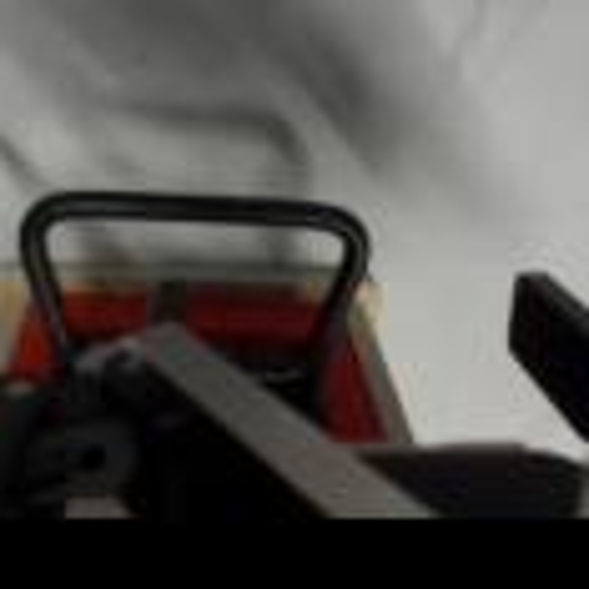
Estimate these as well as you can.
Operator: Depth estimate for pixel 410,269, please.
Robot: 25.5cm
Operator: Do you think the dark loop handle located at 193,208 or pixel 375,400 is closer to the camera?
Robot: the dark loop handle located at 193,208
Operator: depth from camera for pixel 183,173
Robot: 21.2cm
